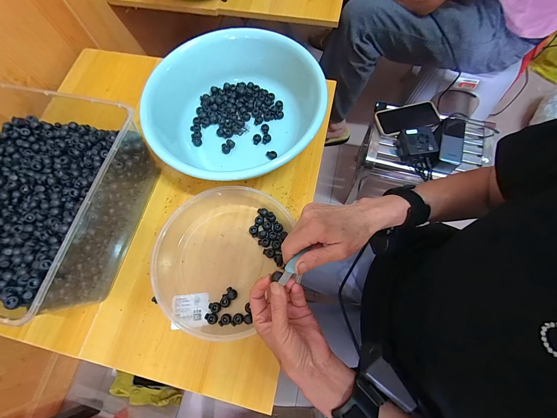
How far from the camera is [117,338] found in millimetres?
409

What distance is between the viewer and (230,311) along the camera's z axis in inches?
16.04

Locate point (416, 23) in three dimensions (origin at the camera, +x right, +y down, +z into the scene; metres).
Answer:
(0.323, -0.433, 0.628)

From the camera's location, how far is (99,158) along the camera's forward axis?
1.415 feet

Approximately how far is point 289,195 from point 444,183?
23.5cm

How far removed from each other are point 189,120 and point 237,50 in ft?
0.522

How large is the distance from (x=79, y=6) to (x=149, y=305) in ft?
2.326

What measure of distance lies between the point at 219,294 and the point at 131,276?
154mm

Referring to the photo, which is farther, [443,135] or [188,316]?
[443,135]

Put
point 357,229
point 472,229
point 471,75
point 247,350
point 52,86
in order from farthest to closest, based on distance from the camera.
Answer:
1. point 471,75
2. point 52,86
3. point 247,350
4. point 472,229
5. point 357,229

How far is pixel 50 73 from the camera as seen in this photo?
595 millimetres

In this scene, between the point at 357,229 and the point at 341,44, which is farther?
the point at 341,44

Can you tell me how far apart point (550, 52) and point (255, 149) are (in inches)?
54.14

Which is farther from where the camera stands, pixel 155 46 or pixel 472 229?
pixel 155 46

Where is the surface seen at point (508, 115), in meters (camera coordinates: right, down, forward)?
(0.980, -0.397, 1.143)

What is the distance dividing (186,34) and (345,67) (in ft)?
1.875

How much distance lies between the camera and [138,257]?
455 millimetres

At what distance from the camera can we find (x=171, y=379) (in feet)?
1.255

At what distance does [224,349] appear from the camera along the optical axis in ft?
1.312

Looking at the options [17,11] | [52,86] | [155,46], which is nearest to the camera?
[17,11]

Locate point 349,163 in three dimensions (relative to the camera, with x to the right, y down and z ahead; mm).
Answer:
(277, -176, 1048)

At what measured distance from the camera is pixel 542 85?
1122 mm

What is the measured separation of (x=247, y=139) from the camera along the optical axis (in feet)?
1.700
